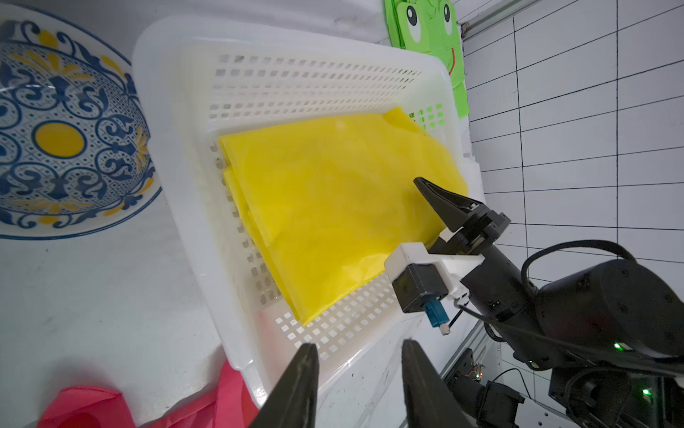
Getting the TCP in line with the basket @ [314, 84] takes 3.7 centimetres left and 8.8 centimetres up.
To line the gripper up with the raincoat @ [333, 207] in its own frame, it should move 1.8 centimetres left and 2.2 centimetres down.
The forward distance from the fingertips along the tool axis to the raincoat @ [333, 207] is 17.0 centimetres.
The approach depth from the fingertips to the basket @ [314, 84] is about 21.2 centimetres.
